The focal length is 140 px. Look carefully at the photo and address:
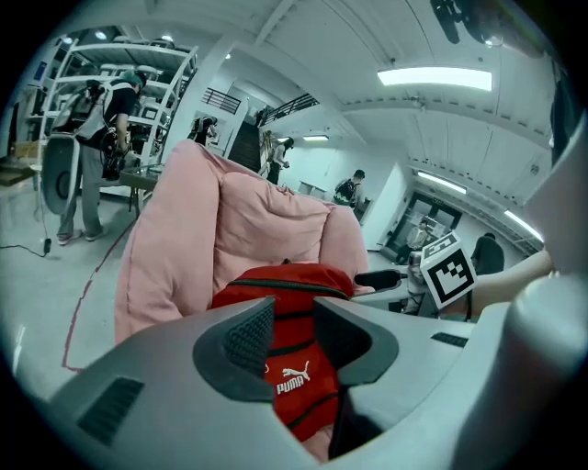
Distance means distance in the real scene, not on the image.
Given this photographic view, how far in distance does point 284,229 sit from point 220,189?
0.195m

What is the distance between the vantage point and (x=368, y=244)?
3833 mm

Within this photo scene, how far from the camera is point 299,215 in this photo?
16.23 inches

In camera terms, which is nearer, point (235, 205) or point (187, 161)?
point (187, 161)

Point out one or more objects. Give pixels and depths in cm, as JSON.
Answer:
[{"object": "backpack", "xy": [287, 281], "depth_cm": 23.7}]

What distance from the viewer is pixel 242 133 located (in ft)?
14.923

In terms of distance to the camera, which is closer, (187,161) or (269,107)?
(187,161)

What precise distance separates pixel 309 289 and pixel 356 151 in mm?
4122

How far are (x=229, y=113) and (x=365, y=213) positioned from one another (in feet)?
22.477

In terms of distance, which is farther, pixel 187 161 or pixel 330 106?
pixel 330 106

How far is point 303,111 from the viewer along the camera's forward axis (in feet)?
10.219

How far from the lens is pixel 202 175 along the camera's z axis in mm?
252

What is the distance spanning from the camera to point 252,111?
16.728 feet

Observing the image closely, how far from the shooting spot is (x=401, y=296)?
16.4 cm

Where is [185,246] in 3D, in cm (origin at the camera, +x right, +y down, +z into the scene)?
(-18.7, 2.3, 19.9)

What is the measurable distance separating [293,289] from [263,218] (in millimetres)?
195

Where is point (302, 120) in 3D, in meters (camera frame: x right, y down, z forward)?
(0.233, -3.543, 3.668)

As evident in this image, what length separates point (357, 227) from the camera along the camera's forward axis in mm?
526
